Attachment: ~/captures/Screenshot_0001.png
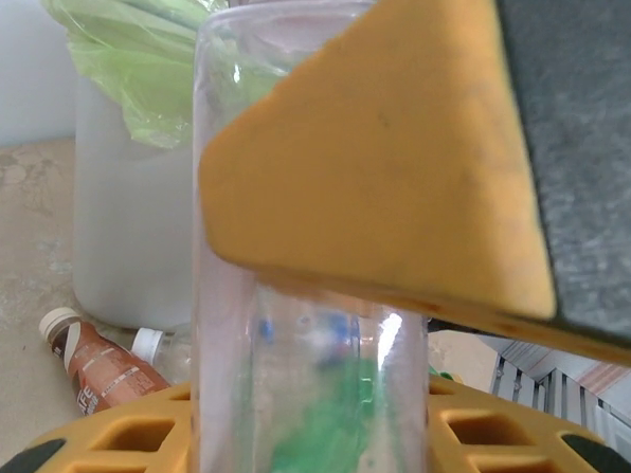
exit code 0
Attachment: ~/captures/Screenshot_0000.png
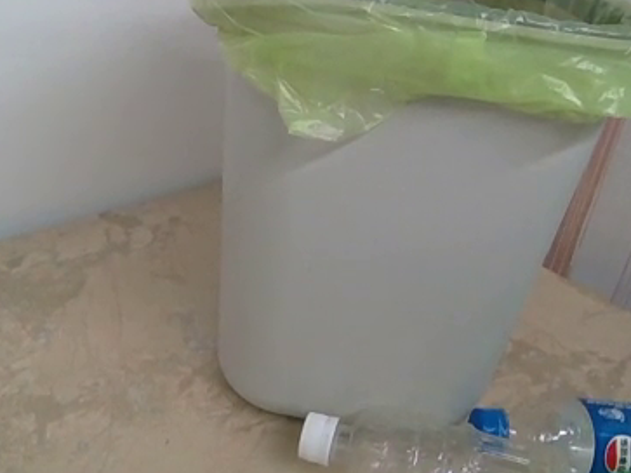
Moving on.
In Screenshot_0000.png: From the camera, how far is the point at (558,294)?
Roughly 69.4 cm
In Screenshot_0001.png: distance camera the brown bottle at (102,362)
Roughly 32.0 cm
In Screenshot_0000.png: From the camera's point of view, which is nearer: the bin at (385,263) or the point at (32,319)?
The bin at (385,263)
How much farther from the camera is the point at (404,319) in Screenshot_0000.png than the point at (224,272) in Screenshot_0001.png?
35.7 cm
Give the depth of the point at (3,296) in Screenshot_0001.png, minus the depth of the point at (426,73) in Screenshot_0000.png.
6.1 cm
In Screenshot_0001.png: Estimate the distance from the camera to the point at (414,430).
Roughly 6.2 cm
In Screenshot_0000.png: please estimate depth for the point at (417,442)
Roughly 42.2 cm
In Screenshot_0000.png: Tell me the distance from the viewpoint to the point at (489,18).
Roughly 30.9 cm
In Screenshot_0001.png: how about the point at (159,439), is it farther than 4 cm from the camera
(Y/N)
Y
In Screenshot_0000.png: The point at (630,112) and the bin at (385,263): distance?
Roughly 15.0 cm
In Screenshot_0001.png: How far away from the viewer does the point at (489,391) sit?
Roughly 58.1 cm
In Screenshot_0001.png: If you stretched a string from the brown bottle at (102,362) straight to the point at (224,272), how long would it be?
Roughly 31.7 cm
